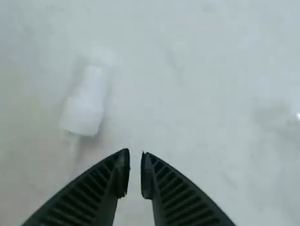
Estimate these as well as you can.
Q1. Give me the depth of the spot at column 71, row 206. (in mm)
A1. about 96 mm

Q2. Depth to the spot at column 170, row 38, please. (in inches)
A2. about 6.9 in

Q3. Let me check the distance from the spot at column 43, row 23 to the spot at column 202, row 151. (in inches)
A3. about 4.9 in

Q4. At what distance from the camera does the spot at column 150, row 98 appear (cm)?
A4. about 17.8 cm

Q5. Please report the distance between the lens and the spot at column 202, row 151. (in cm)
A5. about 18.3 cm

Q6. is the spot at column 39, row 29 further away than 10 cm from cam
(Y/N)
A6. Y

